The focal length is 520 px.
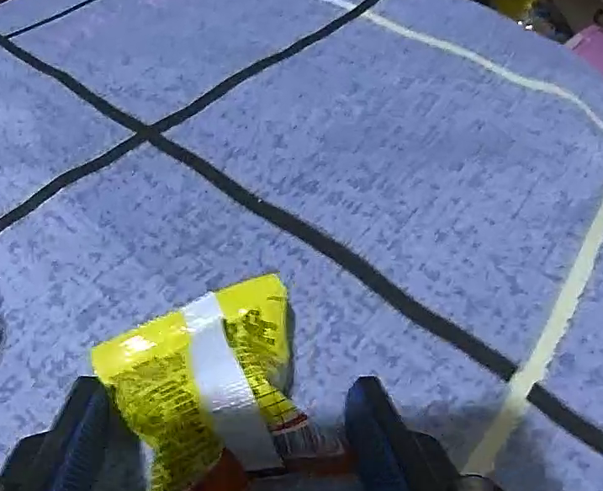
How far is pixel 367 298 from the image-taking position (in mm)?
153

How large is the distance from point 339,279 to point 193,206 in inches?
2.25

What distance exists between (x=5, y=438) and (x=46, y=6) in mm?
310

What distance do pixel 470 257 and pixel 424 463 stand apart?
0.09 meters

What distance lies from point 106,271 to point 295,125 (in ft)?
0.32

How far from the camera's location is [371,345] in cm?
14.2

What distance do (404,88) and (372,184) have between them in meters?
0.07

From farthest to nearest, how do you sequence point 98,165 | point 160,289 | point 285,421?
point 98,165
point 160,289
point 285,421

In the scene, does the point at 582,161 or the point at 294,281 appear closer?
the point at 294,281

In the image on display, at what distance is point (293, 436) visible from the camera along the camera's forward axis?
10.2 centimetres

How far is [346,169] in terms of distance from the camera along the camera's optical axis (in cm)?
19.1

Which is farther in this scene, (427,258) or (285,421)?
(427,258)

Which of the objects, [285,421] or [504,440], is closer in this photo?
[285,421]

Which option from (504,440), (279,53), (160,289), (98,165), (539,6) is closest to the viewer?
(504,440)

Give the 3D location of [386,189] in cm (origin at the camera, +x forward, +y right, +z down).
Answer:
(18.4, 3.1, -2.0)

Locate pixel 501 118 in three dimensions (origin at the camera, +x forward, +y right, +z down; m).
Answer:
(0.217, 0.091, -0.057)

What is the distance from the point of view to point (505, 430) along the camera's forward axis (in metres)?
0.12

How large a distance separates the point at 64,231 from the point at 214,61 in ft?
0.41

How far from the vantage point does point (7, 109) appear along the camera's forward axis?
21.8 centimetres

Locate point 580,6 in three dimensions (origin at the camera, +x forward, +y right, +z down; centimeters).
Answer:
(86.0, 58.3, -47.7)

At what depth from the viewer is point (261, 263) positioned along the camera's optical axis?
16.1 centimetres

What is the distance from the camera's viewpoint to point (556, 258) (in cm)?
16.5

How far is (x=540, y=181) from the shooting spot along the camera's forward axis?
190 millimetres
